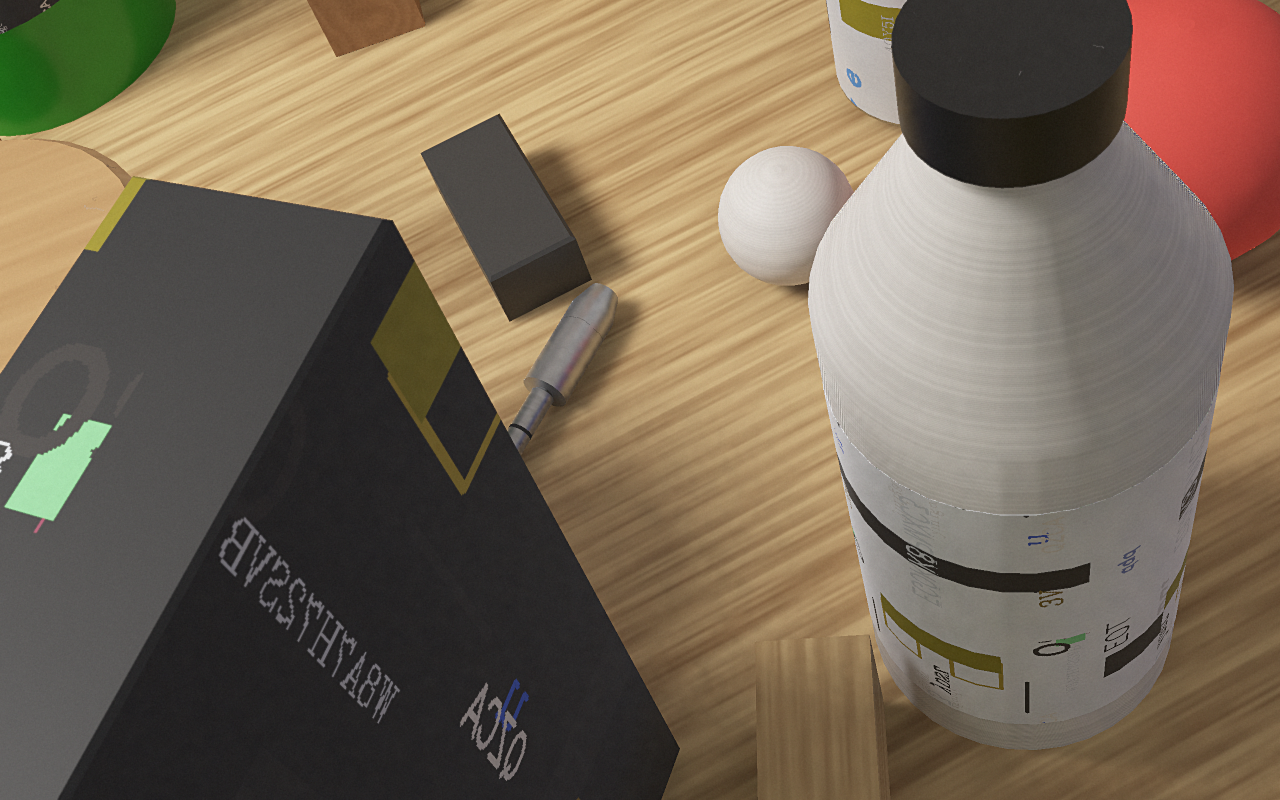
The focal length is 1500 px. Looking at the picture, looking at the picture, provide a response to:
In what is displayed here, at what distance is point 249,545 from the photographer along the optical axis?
0.167 metres

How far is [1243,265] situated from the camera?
36.8cm

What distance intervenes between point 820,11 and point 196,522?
1.084ft

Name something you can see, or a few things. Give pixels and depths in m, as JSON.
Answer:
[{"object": "block", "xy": [506, 217], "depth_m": 0.403}, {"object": "ball", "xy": [780, 212], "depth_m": 0.367}]

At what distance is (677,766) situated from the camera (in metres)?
0.329

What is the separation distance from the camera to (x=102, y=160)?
27.6cm

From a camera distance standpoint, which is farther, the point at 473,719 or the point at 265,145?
the point at 265,145

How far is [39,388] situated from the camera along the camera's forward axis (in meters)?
0.178

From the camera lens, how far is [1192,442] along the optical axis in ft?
0.766

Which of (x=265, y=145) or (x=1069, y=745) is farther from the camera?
(x=265, y=145)

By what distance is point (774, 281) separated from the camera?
1.250 feet

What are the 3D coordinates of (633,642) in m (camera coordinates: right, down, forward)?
(-0.002, 0.056, 0.348)

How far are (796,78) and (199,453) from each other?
11.86 inches

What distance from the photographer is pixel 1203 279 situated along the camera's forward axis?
0.217m

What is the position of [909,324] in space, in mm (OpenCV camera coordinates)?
(39, -11, 215)

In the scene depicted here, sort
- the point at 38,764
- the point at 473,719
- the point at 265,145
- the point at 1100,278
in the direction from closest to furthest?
the point at 38,764
the point at 1100,278
the point at 473,719
the point at 265,145

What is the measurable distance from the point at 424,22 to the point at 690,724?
25.7 centimetres

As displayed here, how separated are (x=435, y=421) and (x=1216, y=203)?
0.669 feet
